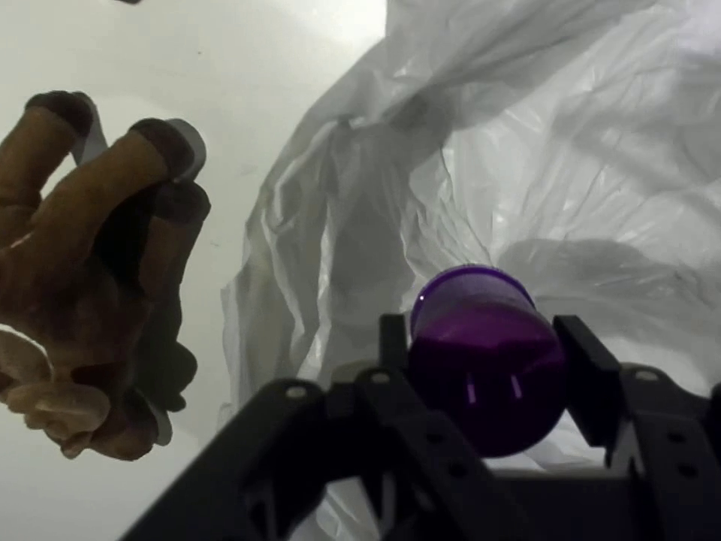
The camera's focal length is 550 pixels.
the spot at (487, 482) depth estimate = 0.084 metres.
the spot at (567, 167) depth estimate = 0.237 metres.
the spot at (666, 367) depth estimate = 0.257 metres.
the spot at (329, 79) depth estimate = 0.270 metres.
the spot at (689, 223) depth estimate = 0.235 metres.
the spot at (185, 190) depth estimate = 0.303 metres.
